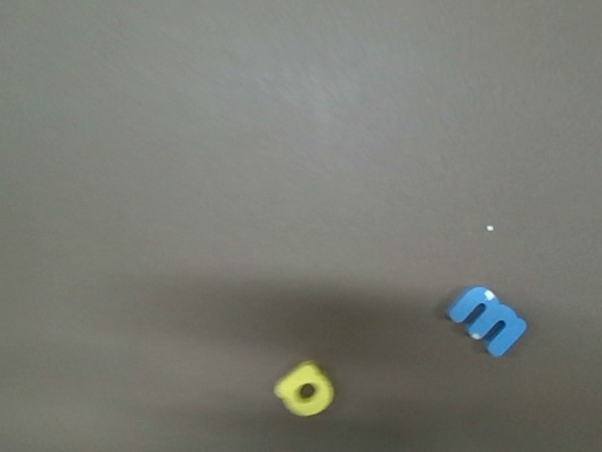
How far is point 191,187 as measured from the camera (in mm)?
272

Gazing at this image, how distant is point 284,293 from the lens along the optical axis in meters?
0.272

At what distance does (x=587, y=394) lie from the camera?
0.878 ft

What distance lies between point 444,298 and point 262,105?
5.39 inches

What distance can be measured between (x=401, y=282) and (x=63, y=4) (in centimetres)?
22.0

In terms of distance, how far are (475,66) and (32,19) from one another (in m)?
0.222

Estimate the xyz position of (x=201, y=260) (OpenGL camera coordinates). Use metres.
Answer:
(-0.052, -0.019, -0.273)

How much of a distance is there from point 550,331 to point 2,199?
29.6cm

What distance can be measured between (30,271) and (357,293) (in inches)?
6.80

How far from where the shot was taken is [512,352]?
0.269 meters

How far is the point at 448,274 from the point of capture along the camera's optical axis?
0.268m

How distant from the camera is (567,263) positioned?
26.5cm

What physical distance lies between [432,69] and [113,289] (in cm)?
19.9

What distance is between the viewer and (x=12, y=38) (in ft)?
0.894

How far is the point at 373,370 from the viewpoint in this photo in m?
0.272

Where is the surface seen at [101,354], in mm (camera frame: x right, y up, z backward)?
(-107, -69, -278)

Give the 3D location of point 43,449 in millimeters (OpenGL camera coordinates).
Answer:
(-142, -124, -281)

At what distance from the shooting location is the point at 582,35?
0.260 meters
